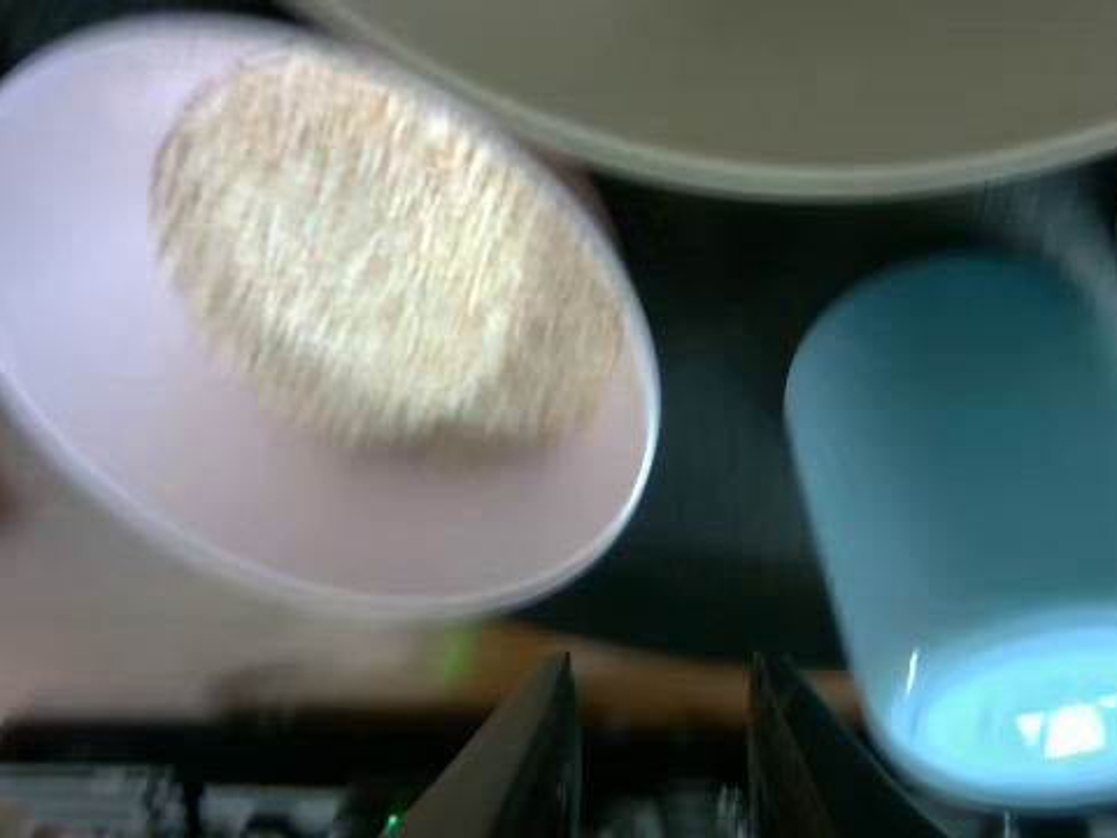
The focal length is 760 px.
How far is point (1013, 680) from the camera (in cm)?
11.3
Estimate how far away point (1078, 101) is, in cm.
9.6
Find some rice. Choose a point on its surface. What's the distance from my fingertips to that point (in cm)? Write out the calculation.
Where the fingertips would meet: at (662, 688), depth ≈ 9.5 cm
Rice: at (385, 266), depth ≈ 15.0 cm
Ahead = object depth − fingertip depth = 15.0 − 9.5 = 5.5 cm
Right of the fingertips ≈ -5.6 cm
Down from the fingertips ≈ -6.4 cm
Distance = √(ahead² + right² + down²) = √(5.5² + (-5.6)² + (-6.4)²) = 10.1 cm
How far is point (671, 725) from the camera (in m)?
0.288
